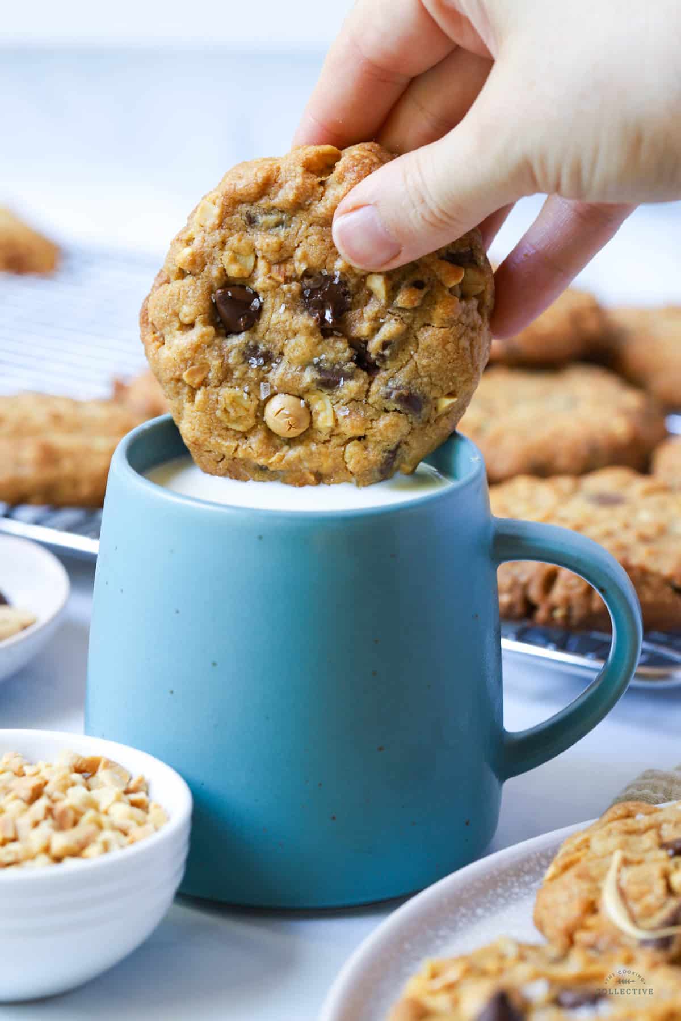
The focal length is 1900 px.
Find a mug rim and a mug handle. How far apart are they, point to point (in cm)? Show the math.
Mug rim: pixel (269, 511), depth ≈ 38.7 cm
Mug handle: pixel (619, 653), depth ≈ 42.5 cm
Difference in the image plane ≈ 8.3 cm
Depth difference = 42.5 - 38.7 = 3.8 cm
Total distance = sqrt(difference in the image plane^2 + depth difference^2) = sqrt(8.3^2 + 3.8^2) = 9.1 cm
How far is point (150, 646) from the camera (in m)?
0.404
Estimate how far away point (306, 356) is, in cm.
41.2
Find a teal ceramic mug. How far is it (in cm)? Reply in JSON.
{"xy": [327, 675], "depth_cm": 39.3}
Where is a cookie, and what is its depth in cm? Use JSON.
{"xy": [310, 330], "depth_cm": 41.0}
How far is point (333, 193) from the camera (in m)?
0.408
